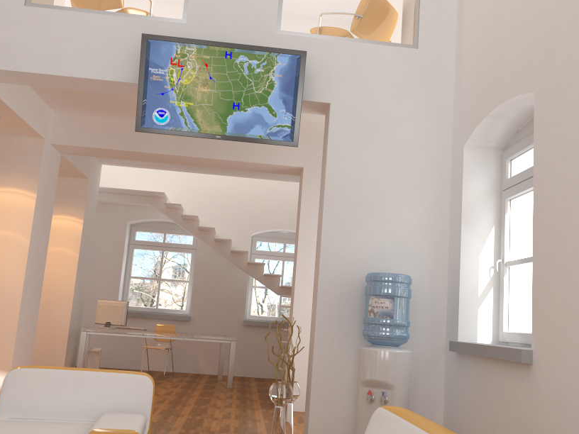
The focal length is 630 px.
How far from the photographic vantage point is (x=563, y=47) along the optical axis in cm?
366

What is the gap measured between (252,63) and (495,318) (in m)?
2.92

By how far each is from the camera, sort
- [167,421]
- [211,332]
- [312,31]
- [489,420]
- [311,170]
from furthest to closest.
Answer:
1. [211,332]
2. [311,170]
3. [167,421]
4. [312,31]
5. [489,420]

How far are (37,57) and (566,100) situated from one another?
13.9 ft

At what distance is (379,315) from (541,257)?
5.00ft

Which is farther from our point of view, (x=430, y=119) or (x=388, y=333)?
(x=430, y=119)

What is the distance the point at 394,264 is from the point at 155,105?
2.44 metres

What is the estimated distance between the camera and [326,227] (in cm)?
540

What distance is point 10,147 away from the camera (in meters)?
7.55

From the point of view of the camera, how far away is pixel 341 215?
5426mm

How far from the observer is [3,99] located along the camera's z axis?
629cm

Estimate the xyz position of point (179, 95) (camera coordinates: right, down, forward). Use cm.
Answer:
(-93, -103, 534)

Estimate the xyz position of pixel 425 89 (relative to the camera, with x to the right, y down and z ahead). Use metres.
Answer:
(1.23, -1.15, 5.67)

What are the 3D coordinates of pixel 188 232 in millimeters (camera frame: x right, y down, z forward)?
(-1926, 304, 12031)

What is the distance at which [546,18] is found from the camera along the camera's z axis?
3923 mm

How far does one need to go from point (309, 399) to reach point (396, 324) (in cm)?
103

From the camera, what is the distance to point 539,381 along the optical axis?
11.8 ft

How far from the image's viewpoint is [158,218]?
11.7 m

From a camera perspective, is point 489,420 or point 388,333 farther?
point 388,333

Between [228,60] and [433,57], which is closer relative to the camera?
[228,60]

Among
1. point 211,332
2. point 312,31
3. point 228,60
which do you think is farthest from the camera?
point 211,332

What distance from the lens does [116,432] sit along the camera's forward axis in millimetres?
3385

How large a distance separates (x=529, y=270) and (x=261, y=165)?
3.90 meters
